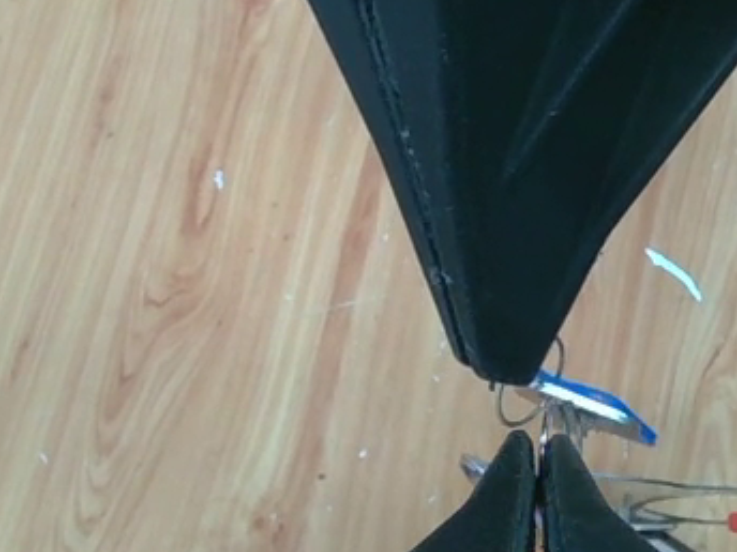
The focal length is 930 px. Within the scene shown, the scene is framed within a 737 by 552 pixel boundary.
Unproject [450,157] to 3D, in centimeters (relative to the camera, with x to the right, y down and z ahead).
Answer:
(1.1, -1.5, 12.1)

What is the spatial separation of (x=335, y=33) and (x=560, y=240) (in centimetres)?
4.3

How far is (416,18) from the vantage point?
0.364 feet

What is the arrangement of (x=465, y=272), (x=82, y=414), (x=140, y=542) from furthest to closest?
(x=82, y=414) → (x=140, y=542) → (x=465, y=272)

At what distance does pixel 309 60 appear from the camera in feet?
1.665

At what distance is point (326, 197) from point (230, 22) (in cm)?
13.0

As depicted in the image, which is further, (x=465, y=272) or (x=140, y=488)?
(x=140, y=488)

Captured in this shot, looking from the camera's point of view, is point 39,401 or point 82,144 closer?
point 39,401

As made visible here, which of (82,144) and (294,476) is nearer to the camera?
(294,476)

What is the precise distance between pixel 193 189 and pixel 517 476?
41.5 centimetres

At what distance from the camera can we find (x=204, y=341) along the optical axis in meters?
0.478

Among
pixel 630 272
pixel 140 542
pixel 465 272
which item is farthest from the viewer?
pixel 140 542

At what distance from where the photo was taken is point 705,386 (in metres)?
0.367

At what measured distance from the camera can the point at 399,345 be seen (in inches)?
17.05

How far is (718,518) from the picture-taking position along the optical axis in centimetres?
34.6

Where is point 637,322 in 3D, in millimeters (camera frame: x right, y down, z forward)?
(116, 20, 388)

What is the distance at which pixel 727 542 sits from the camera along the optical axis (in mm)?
344

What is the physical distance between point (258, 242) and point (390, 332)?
0.090m

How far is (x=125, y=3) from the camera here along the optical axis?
0.576m

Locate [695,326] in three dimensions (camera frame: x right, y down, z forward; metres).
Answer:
(0.139, 0.021, 0.377)

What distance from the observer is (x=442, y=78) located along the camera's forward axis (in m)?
0.113

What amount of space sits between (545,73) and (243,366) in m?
0.357

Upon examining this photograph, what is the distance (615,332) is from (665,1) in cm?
27.3
